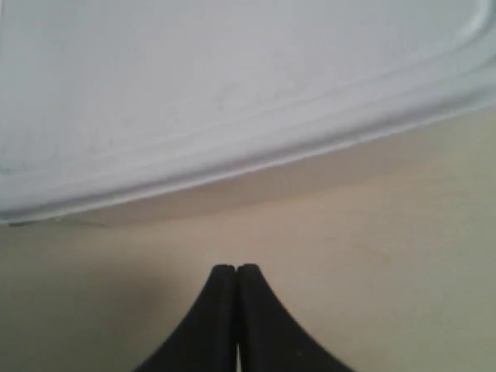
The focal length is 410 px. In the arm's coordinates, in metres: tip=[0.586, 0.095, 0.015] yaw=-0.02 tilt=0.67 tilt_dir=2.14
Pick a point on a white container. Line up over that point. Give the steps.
White container: pixel (217, 82)
Where the gripper would land: (284, 286)
Error right in the picture ≈ -0.004 m
Error up in the picture ≈ 0.066 m
Picture right, in the arm's axes = (cos(yaw), sin(yaw)) = (cos(-0.02), sin(-0.02)) = (1.000, -0.020)
Picture up, in the arm's axes = (-sin(yaw), cos(yaw)) = (0.020, 1.000)
Move = error right · picture right + error up · picture up = -0.004 · (1.000, -0.020) + 0.066 · (0.020, 1.000) = (-0.003, 0.066) m
New position = tip + move = (0.586, 0.095) + (-0.003, 0.066) = (0.583, 0.161) m
Length of the move = √((-0.003)² + 0.066²) = 0.066 m
Lined up before the move (within 0.02 m)? 0.066 ≥ 0.02, so no
